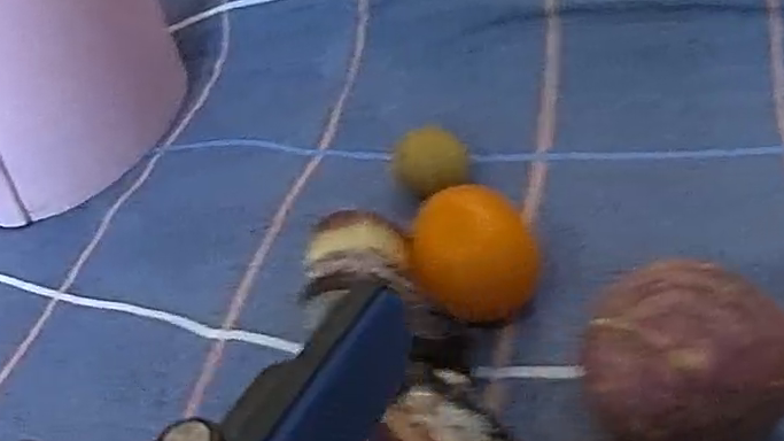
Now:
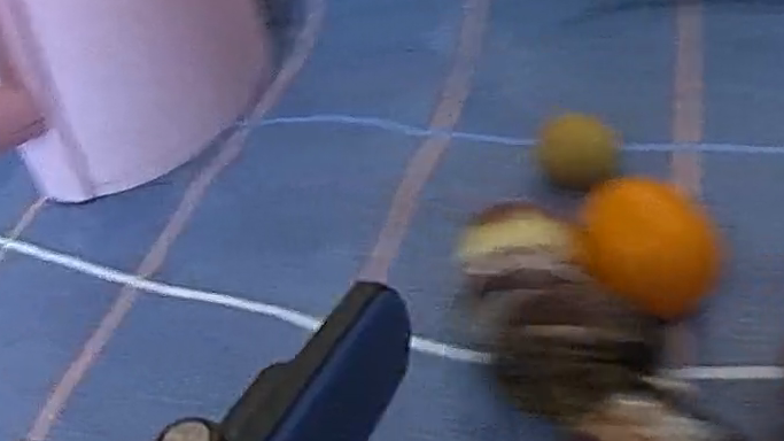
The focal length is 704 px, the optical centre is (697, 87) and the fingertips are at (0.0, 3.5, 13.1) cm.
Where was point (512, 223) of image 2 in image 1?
[349, 230]
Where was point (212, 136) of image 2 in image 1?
[132, 161]
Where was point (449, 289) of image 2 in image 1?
[298, 292]
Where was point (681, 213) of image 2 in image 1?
[505, 218]
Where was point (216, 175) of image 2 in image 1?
[128, 197]
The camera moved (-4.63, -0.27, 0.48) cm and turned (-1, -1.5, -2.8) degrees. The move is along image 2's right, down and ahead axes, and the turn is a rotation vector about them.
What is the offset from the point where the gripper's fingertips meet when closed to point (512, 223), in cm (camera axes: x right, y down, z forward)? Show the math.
Same point in image 1: (349, 230)
Lens distortion: too large to triangulate
Depth by eye ~ 17.2 cm
Right of the camera ~ -4.7 cm
Down from the camera ~ 3.4 cm
Offset = (right, down, depth) - fingertips = (-4.7, 3.4, 17.2) - (0.0, 3.5, 13.1) = (-4.7, -0.1, 4.1) cm
Between the fingers? no
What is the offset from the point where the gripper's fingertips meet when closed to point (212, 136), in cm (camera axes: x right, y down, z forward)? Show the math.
Same point in image 1: (132, 161)
Lens distortion: too large to triangulate
Depth by eye ~ 23.4 cm
Right of the camera ~ -19.5 cm
Down from the camera ~ 1.9 cm
Offset = (right, down, depth) - fingertips = (-19.5, 1.9, 23.4) - (0.0, 3.5, 13.1) = (-19.5, -1.6, 10.3) cm
Between the fingers? no
